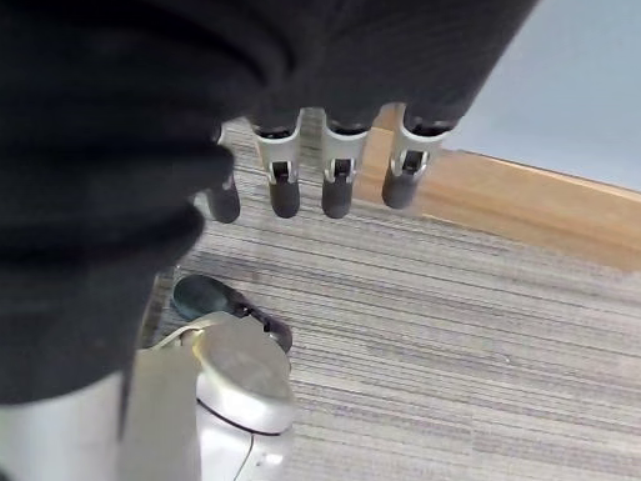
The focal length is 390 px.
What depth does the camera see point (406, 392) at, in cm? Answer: 63 cm
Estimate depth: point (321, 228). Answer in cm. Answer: 67 cm
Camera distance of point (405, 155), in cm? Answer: 16 cm
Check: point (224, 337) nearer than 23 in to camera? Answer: yes
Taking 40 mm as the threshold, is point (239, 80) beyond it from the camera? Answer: yes
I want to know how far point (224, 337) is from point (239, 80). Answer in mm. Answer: 228 mm
